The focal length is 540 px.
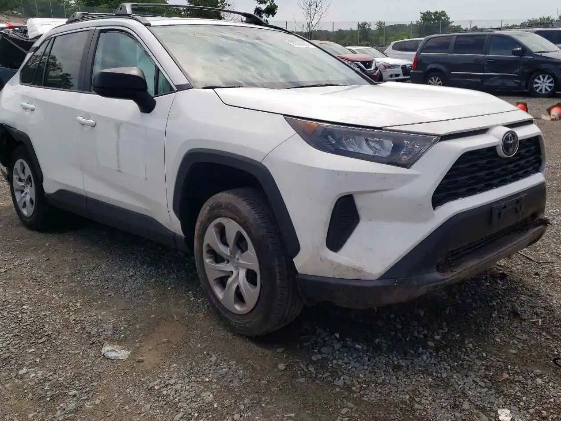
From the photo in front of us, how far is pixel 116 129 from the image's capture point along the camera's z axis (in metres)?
3.47

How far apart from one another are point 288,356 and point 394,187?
1086 mm

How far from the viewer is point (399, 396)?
2492 mm

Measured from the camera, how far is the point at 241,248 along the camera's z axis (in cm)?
282

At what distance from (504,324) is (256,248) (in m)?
1.52

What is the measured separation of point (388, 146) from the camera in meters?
2.36

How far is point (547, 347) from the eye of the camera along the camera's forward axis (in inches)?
112

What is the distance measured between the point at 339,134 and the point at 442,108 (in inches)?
25.1

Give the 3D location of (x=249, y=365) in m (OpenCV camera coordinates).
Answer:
(-0.16, 0.78, 2.76)

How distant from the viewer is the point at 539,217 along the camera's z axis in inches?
121

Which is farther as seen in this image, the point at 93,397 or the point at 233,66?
the point at 233,66

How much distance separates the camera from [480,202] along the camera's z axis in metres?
2.52

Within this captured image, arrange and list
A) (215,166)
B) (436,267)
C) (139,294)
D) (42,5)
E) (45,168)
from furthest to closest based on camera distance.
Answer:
(42,5) → (45,168) → (139,294) → (215,166) → (436,267)

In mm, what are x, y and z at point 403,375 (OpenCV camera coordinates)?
(596, 797, 2640)

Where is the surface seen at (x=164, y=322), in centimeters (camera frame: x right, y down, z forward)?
(-68, 66, 323)

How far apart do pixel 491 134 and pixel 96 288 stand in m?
2.66

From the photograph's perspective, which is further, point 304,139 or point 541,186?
point 541,186

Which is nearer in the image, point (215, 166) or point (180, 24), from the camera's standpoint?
point (215, 166)

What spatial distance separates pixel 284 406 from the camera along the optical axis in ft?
8.05

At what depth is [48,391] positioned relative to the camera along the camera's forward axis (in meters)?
2.63

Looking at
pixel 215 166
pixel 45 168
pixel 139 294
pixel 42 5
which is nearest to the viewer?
pixel 215 166

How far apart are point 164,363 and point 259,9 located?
87.8 ft

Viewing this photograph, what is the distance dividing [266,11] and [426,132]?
27131 mm
